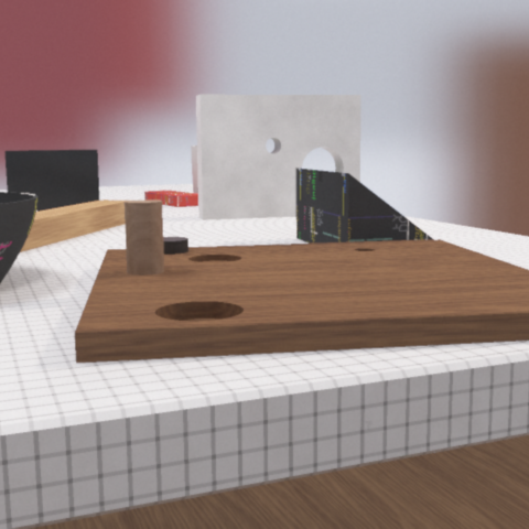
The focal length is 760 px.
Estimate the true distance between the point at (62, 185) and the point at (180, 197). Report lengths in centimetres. about 12.6cm
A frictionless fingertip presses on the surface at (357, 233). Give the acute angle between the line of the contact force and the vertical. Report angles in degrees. about 90°
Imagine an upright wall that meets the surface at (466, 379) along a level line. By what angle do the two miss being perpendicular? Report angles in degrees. about 90°
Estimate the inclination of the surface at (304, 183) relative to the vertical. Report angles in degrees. about 0°
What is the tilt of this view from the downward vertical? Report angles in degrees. about 81°
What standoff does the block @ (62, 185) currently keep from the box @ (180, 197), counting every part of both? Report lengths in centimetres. about 7.2cm
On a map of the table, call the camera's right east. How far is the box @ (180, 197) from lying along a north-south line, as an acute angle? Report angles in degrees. about 31°
